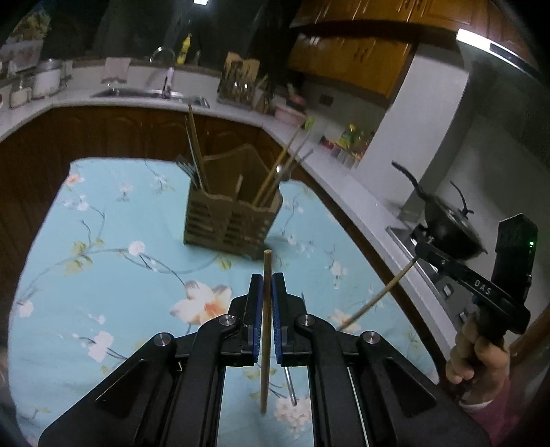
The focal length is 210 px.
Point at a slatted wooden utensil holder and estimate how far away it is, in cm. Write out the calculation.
Pixel: (220, 222)
Endpoints: (223, 251), (247, 144)
Span in pixels = √((247 − 223)² + (251 − 144)²) = 110 px
Physical span ≈ 19.4 cm
Depth = focal length × physical span ÷ span in pixels = 210 × 19.4 ÷ 110 = 37.0 cm
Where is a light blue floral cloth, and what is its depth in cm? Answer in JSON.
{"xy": [109, 276], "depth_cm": 25.3}
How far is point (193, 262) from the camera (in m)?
0.345
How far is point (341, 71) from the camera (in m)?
0.976
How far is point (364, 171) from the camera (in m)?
0.956
